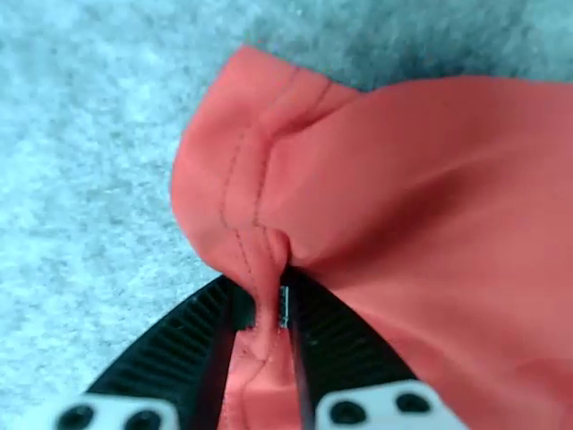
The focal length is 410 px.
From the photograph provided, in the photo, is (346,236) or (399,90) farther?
(346,236)

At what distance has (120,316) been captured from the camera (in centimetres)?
12.7

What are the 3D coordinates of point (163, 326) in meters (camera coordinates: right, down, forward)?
(-0.027, 0.028, 0.099)

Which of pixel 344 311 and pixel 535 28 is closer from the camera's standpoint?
pixel 535 28

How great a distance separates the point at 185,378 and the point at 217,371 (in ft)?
0.04

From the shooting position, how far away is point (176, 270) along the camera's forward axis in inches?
4.56

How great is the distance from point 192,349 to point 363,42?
0.245ft

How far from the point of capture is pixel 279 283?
118 mm

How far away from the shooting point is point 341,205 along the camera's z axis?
0.325ft

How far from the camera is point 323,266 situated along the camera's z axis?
4.55 inches

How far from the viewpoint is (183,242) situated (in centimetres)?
10.9

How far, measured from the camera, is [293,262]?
116 millimetres

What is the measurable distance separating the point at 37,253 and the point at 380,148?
0.299 feet

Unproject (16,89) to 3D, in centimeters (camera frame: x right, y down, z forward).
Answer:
(-5.1, -2.4, 8.1)

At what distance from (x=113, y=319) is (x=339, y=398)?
81 mm

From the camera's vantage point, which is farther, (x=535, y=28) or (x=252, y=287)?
(x=252, y=287)

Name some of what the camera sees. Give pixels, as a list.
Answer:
- red shirt (403,198)

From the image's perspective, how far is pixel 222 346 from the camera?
10.2cm
